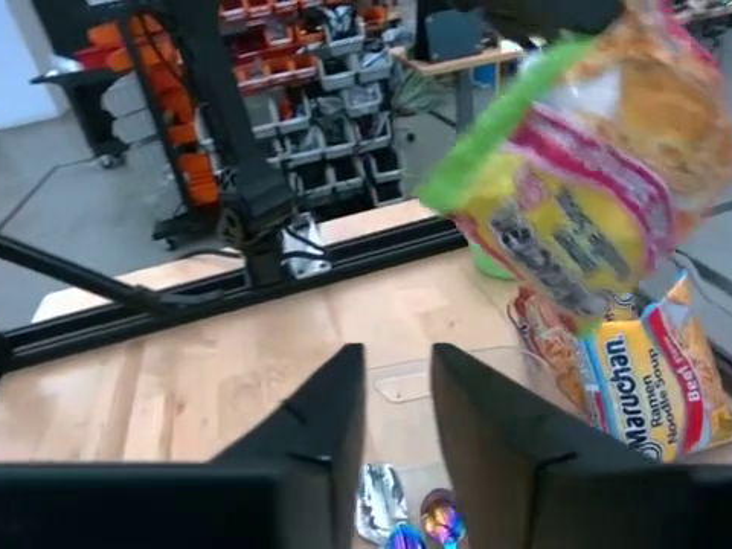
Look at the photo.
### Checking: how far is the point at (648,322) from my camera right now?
~34.8 centimetres.

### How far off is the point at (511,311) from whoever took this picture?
~39.8 centimetres.

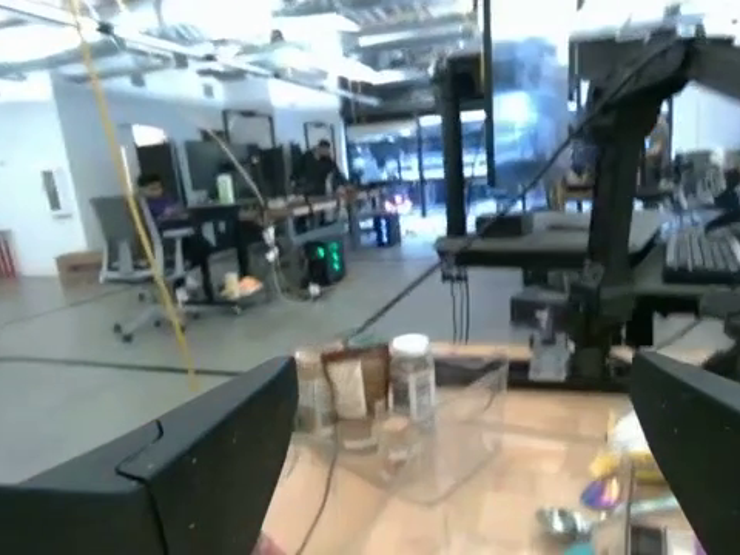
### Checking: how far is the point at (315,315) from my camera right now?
~412.5 centimetres.

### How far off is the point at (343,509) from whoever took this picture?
~48.8 centimetres.

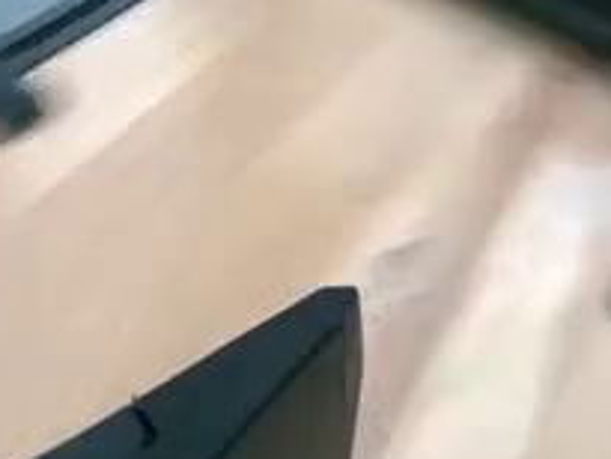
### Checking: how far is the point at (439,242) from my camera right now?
~34.5 centimetres.

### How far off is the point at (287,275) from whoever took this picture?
~31.8 centimetres.

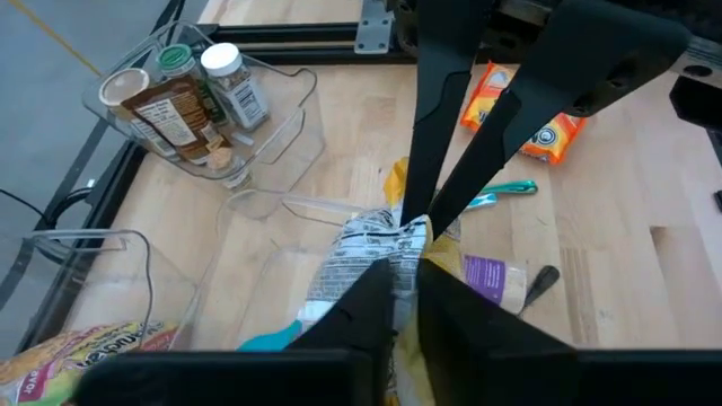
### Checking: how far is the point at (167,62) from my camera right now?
~41.7 centimetres.

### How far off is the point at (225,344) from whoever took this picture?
~37.2 centimetres.

